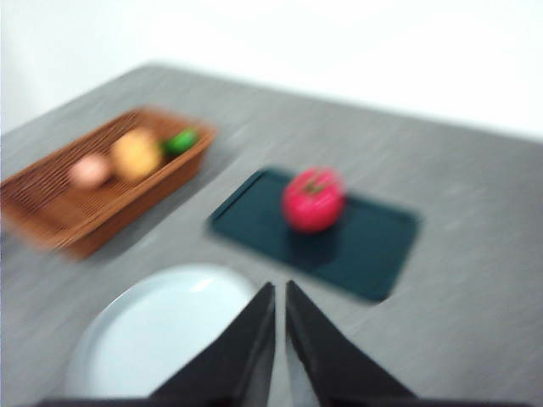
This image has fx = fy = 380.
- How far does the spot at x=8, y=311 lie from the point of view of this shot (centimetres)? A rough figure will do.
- 45 centimetres.
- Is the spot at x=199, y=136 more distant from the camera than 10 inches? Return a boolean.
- True
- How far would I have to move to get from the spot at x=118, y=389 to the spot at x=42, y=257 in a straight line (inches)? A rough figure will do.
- 10 inches.
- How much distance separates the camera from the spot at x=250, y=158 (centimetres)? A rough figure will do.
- 67 centimetres.
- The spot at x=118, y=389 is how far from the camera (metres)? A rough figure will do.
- 0.37 metres.
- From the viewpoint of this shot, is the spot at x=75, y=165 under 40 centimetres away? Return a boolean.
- False
